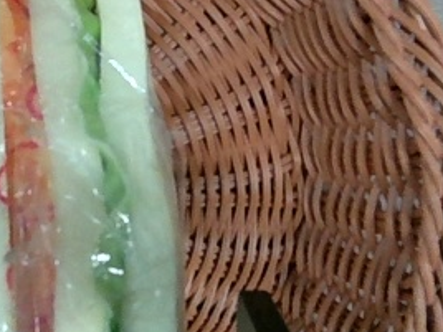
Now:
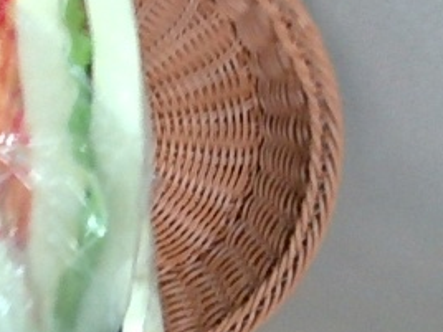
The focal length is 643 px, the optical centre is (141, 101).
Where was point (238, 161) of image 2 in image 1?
[263, 254]
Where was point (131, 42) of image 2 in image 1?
moved
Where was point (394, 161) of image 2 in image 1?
out of view
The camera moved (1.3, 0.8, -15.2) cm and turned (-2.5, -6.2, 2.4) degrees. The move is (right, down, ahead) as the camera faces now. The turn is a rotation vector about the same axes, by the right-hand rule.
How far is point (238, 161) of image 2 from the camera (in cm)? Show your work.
In image 1: (263, 254)
Lens distortion: small
Corrected for the turn = (263, 254) rotated by (2.5, 6.2, -2.4) degrees = (341, 222)
Shift in x = 341 - 238 = 103 px
Pixels from centre = 341 - 141 = 200 px
Depth = (focal length * move right - pixels from centre * move ahead) / shift = (643 * 1.3 - 200 * (-15.2)) / 103 = (835.9 - (-3040)) / 103 = 3875.9 / 103 = 37.6 cm
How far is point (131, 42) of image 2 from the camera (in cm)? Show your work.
In image 1: it moved, so can't triangulate
Depth ~ 16.1 cm
